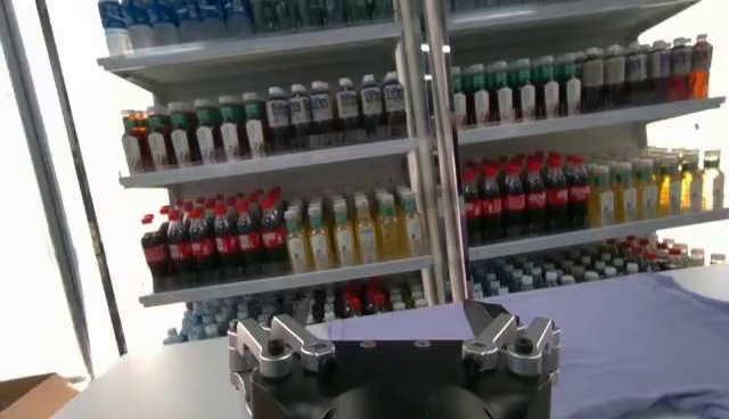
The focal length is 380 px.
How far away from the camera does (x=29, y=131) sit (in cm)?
162.1

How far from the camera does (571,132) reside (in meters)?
1.50

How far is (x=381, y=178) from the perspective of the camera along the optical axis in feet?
4.89

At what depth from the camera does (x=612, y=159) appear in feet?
4.18

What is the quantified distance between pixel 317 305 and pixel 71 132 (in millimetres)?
845

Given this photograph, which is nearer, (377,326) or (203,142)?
(377,326)

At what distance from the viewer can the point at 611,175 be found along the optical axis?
119.2 centimetres

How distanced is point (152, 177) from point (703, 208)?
5.652 feet

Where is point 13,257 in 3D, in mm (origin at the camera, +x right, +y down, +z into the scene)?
(-1623, 196, 1721)

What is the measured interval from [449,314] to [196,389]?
37.5 cm

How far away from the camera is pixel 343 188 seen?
1.44m

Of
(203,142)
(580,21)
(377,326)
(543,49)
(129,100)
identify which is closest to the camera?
(377,326)

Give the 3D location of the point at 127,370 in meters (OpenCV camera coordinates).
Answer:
(-0.350, 0.228, 0.549)

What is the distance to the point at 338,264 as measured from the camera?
1.17 meters

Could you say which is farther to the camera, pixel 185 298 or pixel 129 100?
pixel 129 100

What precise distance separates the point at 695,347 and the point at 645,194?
36.40 inches

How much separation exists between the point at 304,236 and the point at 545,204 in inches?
29.73

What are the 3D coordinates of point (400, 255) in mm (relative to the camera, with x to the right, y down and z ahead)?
(111, 124, 1169)

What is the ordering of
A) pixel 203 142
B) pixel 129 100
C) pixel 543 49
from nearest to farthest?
pixel 203 142 → pixel 543 49 → pixel 129 100

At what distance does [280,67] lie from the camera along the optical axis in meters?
1.31

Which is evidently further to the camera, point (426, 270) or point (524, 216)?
point (426, 270)

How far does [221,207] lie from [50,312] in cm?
132.3

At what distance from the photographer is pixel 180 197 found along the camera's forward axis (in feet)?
4.73
